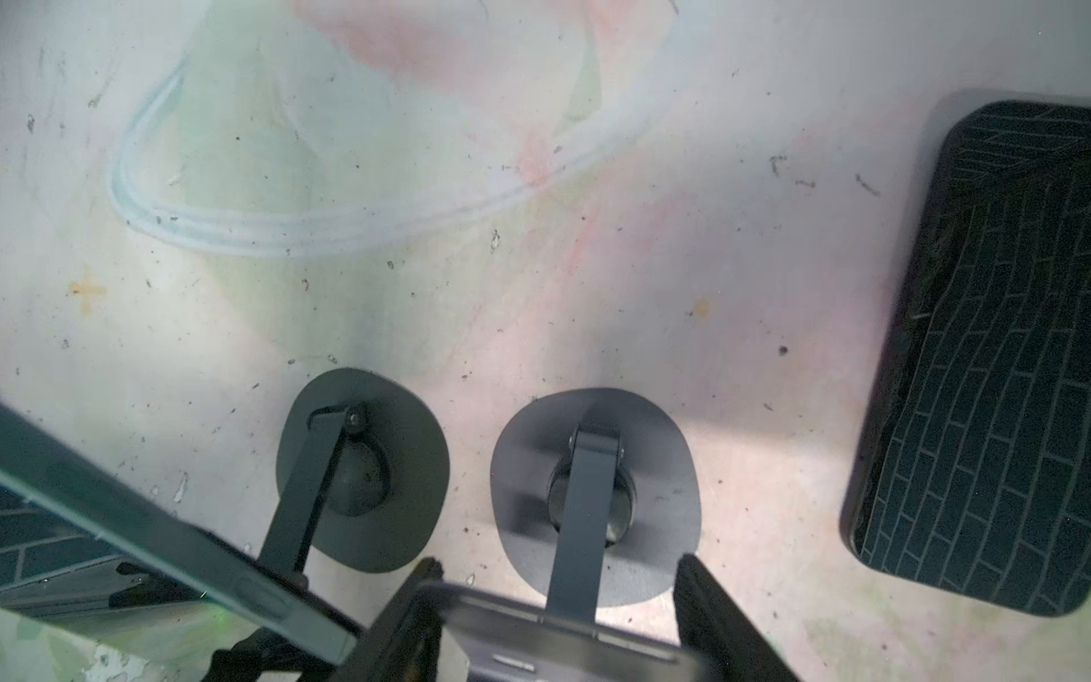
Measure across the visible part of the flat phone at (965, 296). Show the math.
Physical span ≈ 15.0 cm
Endpoints: (965, 116), (965, 595)
Span in the image = 595 - 116 = 479 px
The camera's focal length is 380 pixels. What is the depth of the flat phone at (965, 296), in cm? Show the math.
Distance = focal length * physical span / span in the image = 380 * 15.0 / 479 = 11.9 cm
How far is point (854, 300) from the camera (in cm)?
13.7
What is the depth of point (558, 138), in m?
0.152
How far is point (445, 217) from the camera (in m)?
0.162
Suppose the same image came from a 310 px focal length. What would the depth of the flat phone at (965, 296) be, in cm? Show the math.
Distance = focal length * physical span / span in the image = 310 * 15.0 / 479 = 9.7 cm
